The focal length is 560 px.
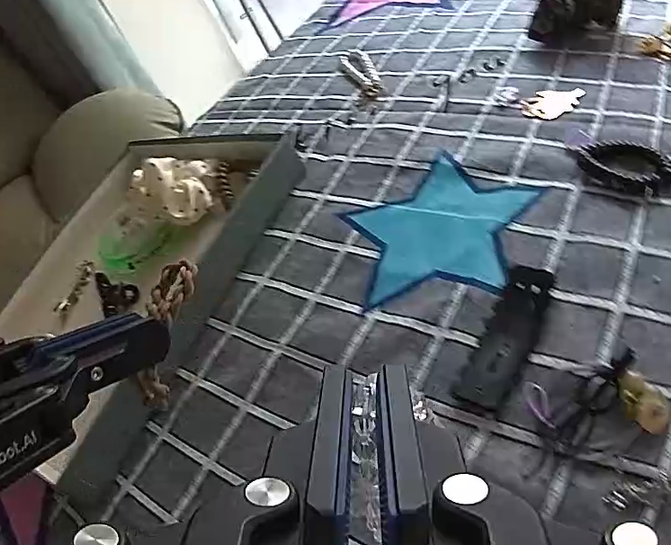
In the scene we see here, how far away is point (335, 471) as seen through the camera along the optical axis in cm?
8.6

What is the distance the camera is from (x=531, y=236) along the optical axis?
30.1 centimetres

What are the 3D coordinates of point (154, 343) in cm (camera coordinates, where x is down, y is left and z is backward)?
(2.9, 7.3, -21.3)

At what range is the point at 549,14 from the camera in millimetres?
392

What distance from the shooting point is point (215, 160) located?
0.455 metres

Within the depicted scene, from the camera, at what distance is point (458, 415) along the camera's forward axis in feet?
0.827

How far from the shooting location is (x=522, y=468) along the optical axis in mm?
223

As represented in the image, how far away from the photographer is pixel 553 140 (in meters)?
0.342

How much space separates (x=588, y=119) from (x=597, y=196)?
7.7 cm

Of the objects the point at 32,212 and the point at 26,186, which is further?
the point at 26,186

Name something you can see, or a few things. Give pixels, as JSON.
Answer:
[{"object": "clear bead strand", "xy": [370, 423]}]

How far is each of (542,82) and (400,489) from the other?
0.387 metres

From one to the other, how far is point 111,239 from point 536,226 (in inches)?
13.39

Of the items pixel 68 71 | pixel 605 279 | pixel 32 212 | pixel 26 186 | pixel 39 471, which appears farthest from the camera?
pixel 68 71

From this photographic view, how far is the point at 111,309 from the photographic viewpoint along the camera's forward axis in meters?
0.380

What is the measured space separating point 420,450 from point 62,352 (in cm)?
15.2

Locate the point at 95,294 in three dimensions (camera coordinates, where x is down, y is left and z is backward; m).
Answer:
(0.020, 0.197, -0.425)

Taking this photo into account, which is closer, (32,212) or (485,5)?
(485,5)
